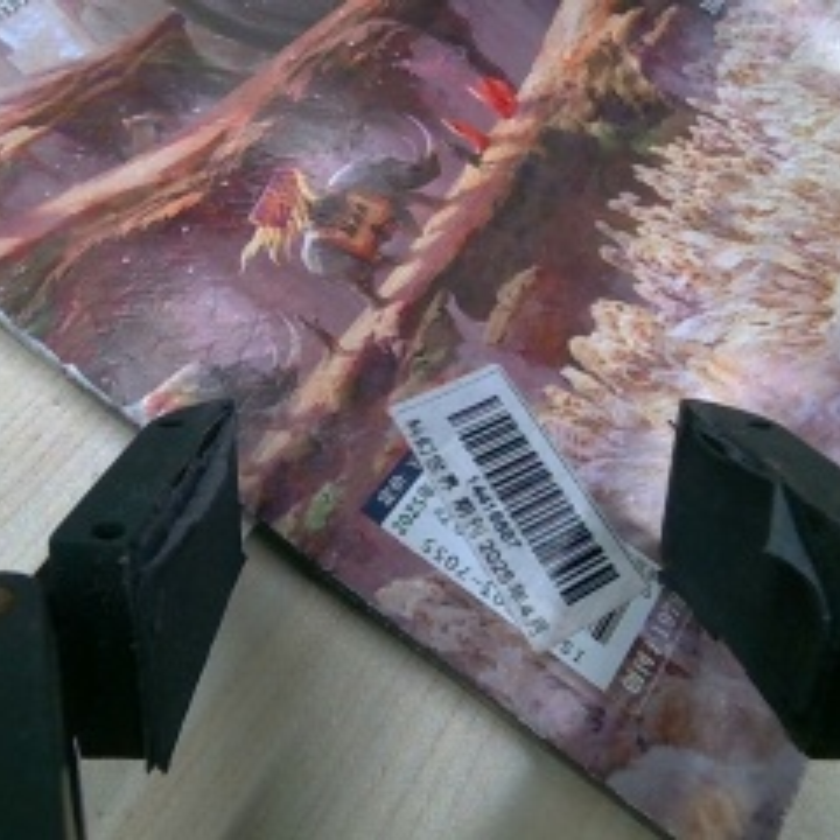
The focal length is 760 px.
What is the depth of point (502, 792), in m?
0.10
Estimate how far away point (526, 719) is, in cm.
10.0
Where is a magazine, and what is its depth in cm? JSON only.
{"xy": [456, 225], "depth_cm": 13.2}
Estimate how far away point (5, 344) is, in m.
0.12
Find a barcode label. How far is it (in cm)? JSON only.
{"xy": [565, 568], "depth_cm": 11.0}
